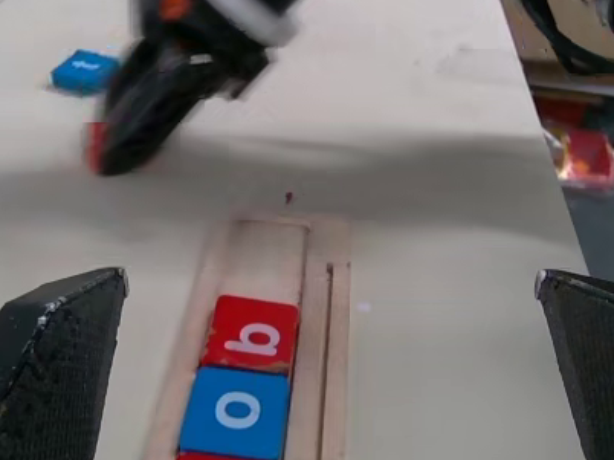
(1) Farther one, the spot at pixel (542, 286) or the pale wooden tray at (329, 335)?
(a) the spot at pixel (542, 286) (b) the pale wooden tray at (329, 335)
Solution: b
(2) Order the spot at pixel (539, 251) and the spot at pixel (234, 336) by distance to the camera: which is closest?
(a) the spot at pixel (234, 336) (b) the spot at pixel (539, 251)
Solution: a
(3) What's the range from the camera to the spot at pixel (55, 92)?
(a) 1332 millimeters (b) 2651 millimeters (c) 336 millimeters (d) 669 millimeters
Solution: c
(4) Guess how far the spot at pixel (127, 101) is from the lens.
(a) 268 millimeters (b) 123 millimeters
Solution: a
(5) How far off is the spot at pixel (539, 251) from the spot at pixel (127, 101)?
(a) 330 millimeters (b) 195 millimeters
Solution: b
